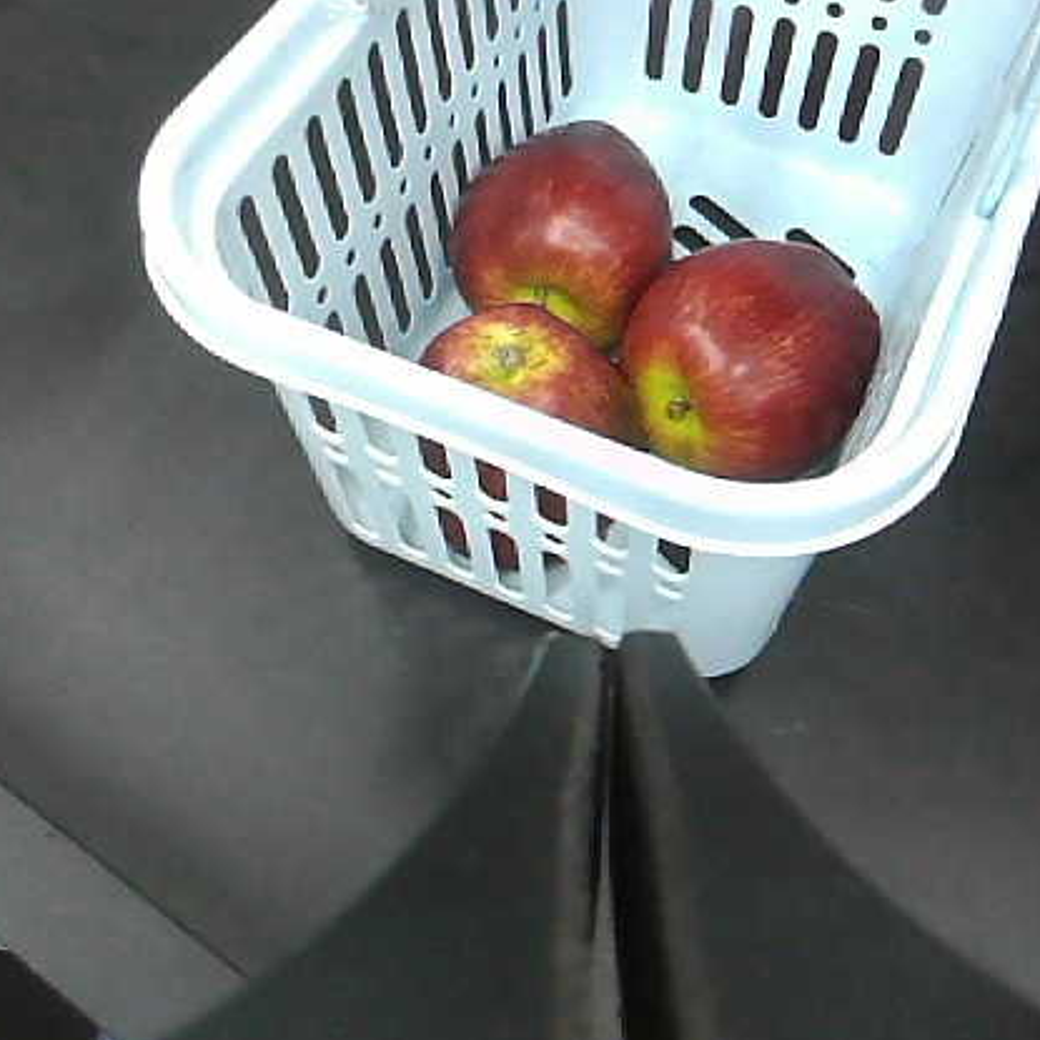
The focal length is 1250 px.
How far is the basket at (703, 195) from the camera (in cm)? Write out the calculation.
Physical span ≈ 19.2 cm
Edges: (244, 40), (1006, 297)
Span in pixels = √((1006 - 244)² + (297 - 40)²) = 804 px
Depth = focal length · physical span / span in pixels = 1250 · 19.2 / 804 = 29.9 cm
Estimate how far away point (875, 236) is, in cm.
48.4
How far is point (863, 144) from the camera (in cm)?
46.6
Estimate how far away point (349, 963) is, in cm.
6.7
